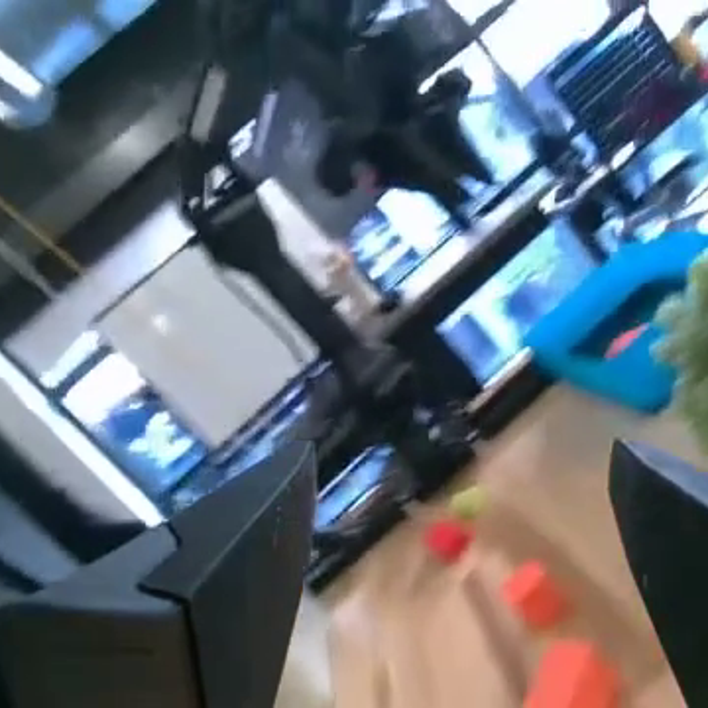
Question: If you were moving the red block @ (579, 677) instead, would you move it left or right, as the camera sees it, to put it dead centre?
Answer: left

Question: With col = int(2 * x / width), which index would the red block @ (579, 677) get, column 1 or column 0?
Answer: column 1

